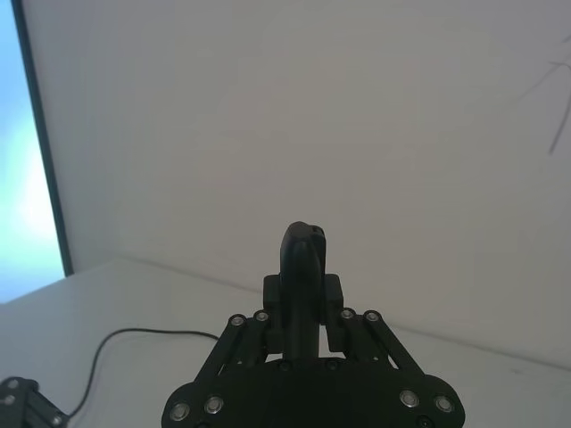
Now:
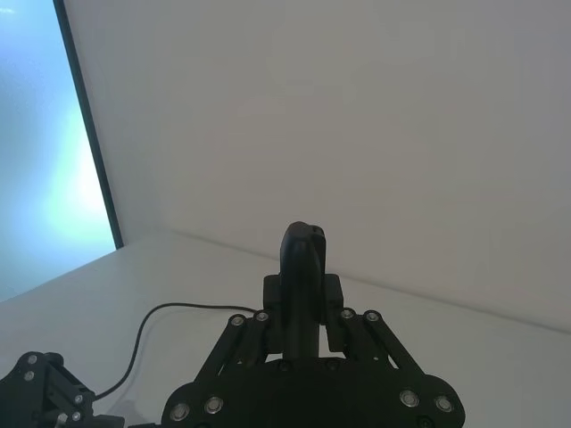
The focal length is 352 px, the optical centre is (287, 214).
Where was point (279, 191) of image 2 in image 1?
[239, 218]
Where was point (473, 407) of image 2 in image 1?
hidden
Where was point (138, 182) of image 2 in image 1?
[94, 205]
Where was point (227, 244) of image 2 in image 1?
[186, 269]
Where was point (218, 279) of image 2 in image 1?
[177, 303]
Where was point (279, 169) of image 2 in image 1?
[240, 198]
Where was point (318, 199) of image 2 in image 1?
[276, 226]
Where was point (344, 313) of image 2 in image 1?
on the gripper
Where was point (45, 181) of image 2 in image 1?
out of view
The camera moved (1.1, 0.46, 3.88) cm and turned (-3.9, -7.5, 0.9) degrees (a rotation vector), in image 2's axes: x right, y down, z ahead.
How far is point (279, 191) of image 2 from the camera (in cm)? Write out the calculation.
In image 1: (239, 218)
Lens distortion: small
Corrected for the turn = (239, 218) rotated by (3.9, 7.5, -0.9) degrees = (285, 194)
Shift in x = 285 - 279 = 6 px, too small to triangulate
Estimated depth ≈ 65.0 cm
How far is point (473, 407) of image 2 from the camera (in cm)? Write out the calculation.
In image 1: hidden, so can't triangulate
Estimated depth ≈ 39.0 cm
